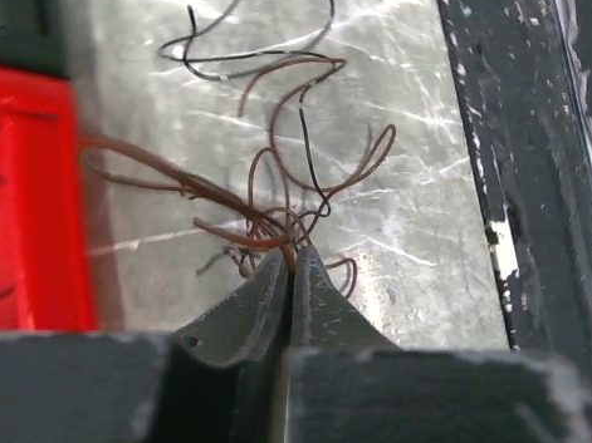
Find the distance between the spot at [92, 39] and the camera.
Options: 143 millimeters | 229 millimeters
229 millimeters
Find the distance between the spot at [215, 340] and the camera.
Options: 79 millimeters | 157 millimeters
79 millimeters
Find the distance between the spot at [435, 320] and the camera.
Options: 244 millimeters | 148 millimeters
244 millimeters
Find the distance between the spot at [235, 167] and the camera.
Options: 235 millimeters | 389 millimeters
235 millimeters
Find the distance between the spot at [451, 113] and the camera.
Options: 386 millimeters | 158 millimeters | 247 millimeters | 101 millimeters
247 millimeters
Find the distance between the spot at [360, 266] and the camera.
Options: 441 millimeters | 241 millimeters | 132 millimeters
241 millimeters
